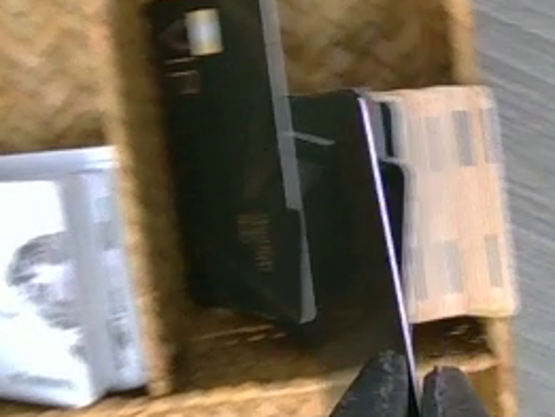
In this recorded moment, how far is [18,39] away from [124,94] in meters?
0.07

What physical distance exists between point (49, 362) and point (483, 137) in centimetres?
11.6

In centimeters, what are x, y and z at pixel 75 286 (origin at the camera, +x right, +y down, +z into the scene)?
(-4.5, 1.8, 22.1)

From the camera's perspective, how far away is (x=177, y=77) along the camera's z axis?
0.26 meters

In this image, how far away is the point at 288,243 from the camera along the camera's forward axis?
0.762ft

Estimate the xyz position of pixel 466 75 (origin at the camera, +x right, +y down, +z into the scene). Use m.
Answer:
(0.045, -0.031, 0.214)

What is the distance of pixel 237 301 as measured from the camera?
256 mm

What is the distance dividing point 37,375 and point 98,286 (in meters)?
0.03

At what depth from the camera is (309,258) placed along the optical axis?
0.23 meters

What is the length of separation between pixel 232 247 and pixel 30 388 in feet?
0.20

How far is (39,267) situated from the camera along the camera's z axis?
0.23 metres

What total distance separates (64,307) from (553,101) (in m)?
0.15

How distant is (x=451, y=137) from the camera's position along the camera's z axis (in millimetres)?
210

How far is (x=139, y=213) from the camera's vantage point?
22.2 centimetres

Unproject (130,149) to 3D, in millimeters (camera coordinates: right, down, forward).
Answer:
(-33, -13, 225)

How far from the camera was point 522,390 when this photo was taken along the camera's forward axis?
28.6 cm

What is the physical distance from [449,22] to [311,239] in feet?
0.20

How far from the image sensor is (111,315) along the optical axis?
8.95 inches
